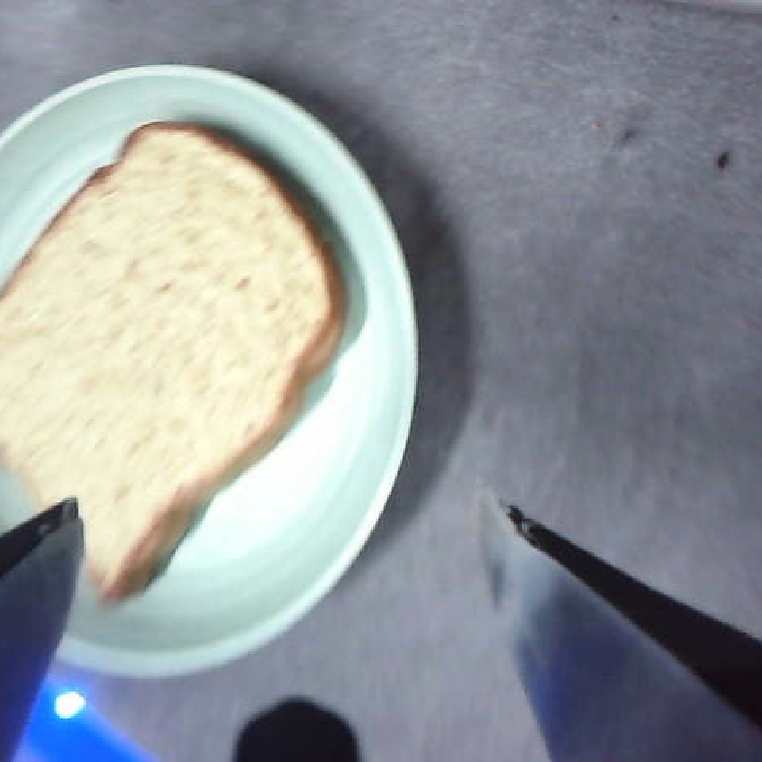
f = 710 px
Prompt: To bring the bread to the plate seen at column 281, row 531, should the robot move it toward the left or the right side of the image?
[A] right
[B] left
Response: [A] right

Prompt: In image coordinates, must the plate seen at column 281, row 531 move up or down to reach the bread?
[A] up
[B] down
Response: [A] up

